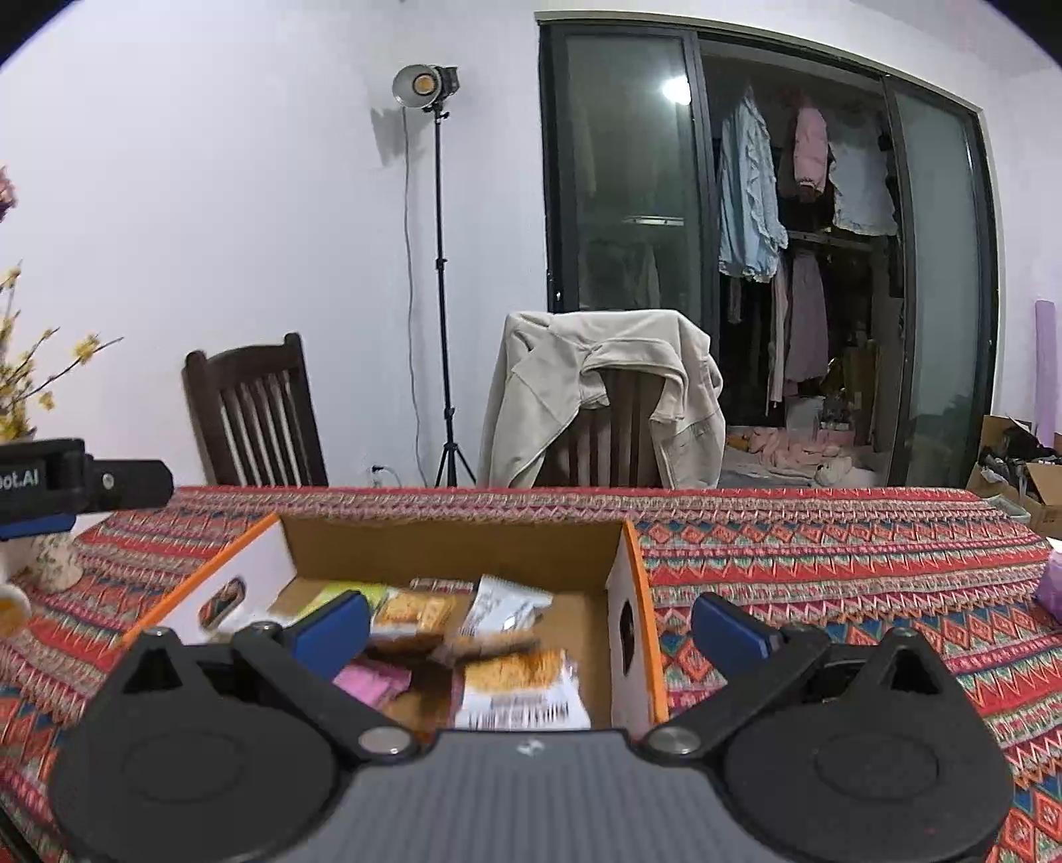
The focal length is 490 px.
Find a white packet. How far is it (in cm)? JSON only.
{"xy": [503, 607], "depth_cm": 37.3}
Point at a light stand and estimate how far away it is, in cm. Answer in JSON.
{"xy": [451, 451], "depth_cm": 189.8}
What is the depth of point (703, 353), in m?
1.076
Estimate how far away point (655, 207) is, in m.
1.771
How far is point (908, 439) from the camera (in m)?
1.949
